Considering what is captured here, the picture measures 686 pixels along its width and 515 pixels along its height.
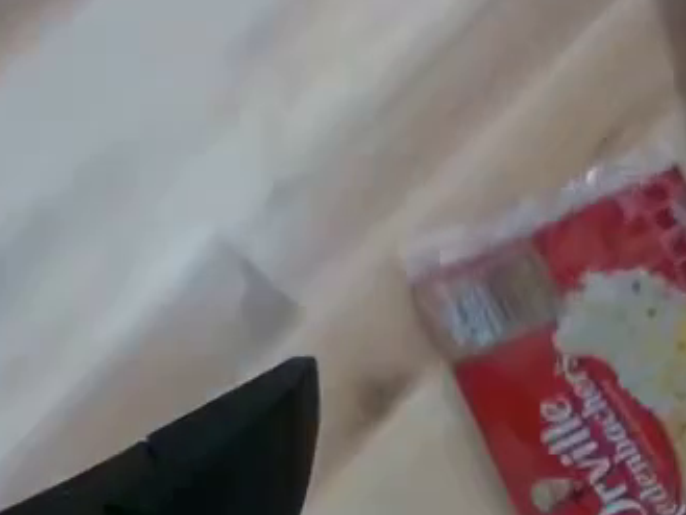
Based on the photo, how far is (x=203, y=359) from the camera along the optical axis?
0.219 metres

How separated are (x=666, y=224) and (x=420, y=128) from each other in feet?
0.306

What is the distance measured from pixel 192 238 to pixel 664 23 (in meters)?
0.187

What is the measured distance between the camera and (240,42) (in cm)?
23.7

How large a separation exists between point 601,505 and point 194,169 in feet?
0.562

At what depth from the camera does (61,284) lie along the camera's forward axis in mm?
224

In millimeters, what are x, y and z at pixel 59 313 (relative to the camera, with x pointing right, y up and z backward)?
(-86, -18, -223)

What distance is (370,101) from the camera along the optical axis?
9.19 inches

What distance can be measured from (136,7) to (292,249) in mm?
98

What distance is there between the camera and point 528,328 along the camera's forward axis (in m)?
0.218

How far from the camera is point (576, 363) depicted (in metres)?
0.215

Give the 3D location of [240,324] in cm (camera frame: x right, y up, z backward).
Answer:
(-3.1, -2.1, -22.1)

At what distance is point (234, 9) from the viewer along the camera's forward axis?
0.239 metres

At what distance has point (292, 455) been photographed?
9.5cm

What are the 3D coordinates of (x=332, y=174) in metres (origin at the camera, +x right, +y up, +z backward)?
(-0.003, 0.028, -0.229)

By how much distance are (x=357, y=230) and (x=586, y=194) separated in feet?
0.266

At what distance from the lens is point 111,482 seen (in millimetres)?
71
